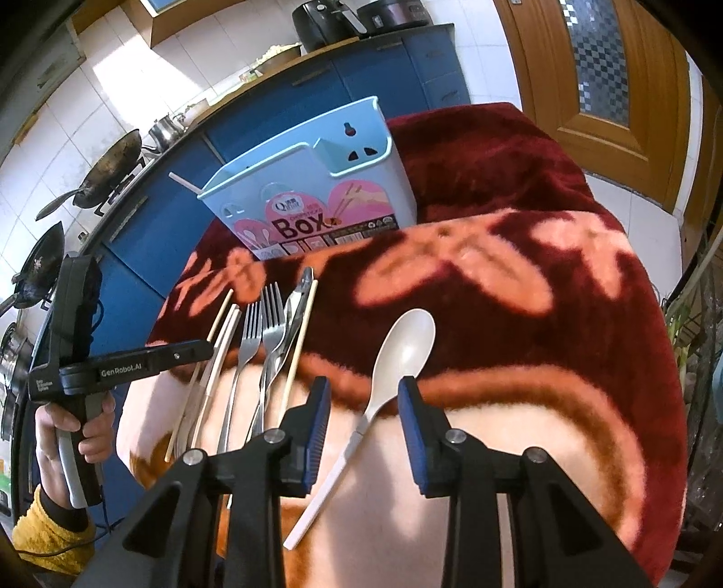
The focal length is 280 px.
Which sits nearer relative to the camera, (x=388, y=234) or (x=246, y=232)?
(x=388, y=234)

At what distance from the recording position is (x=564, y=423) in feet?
0.343

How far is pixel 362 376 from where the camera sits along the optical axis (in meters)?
0.168

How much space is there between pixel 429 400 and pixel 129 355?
20.2 cm

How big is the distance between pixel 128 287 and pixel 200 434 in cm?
63.3

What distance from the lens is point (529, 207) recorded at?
20.5 centimetres

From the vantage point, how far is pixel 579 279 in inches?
5.47

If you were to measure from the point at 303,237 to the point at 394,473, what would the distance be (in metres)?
0.215

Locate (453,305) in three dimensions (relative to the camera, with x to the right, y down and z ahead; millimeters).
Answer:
(58, -5, 170)

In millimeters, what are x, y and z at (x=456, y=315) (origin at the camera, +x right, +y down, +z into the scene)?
(58, 1, 165)

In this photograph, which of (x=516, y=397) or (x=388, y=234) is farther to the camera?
(x=388, y=234)

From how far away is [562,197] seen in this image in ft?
0.600

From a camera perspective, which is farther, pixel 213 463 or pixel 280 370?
pixel 280 370

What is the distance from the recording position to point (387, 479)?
0.418 feet

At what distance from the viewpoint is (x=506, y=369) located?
134mm

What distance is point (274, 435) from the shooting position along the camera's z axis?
0.078 m

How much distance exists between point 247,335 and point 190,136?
24.59 inches

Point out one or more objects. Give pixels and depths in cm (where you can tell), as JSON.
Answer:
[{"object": "wooden door", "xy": [601, 86]}, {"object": "beige spoon", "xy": [398, 353], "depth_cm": 16.0}]
